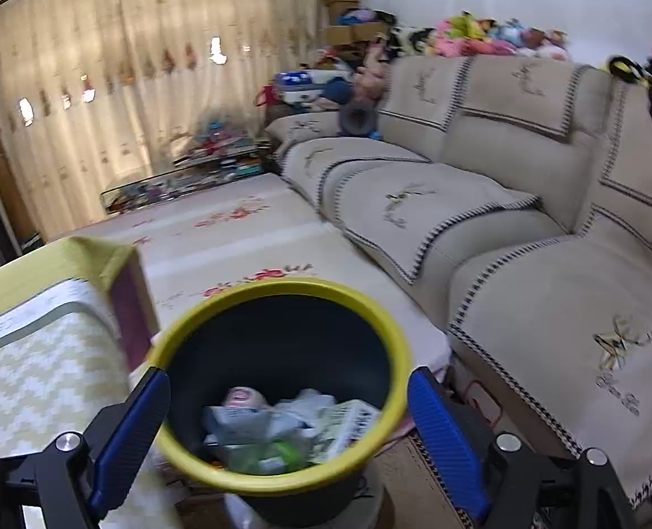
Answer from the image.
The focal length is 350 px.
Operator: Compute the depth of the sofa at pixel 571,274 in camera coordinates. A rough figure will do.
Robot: Close to 64 centimeters.
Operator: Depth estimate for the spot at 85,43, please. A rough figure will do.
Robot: The spot at 85,43 sits about 174 centimeters away.
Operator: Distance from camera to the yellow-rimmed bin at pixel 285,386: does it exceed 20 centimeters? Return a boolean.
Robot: True
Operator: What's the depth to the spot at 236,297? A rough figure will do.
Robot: The spot at 236,297 sits about 35 centimeters away.
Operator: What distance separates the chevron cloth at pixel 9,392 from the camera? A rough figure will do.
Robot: 18 centimeters or so.
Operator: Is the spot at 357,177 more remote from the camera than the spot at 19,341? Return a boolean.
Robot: True
